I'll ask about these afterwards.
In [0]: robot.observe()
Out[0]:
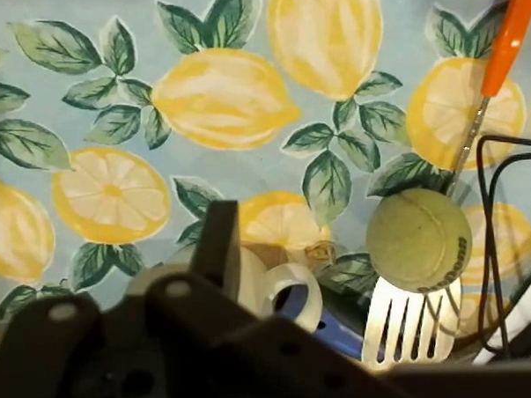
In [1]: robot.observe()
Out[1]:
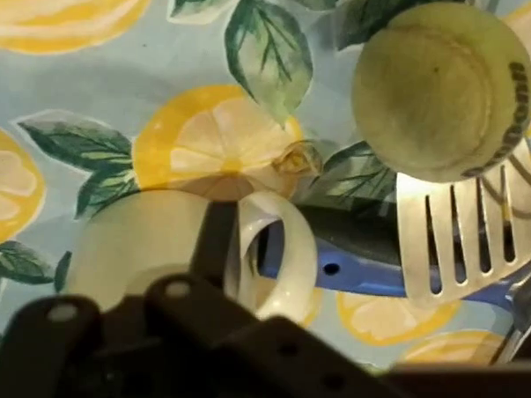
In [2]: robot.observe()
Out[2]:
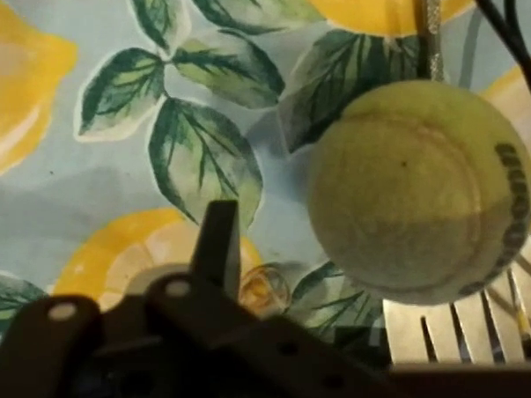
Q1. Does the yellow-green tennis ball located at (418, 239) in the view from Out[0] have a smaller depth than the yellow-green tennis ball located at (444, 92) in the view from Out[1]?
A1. No

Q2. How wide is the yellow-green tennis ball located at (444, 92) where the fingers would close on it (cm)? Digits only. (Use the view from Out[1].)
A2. 6.2

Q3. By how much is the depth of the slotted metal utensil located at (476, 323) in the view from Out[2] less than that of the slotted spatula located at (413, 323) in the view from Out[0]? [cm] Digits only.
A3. 22.0

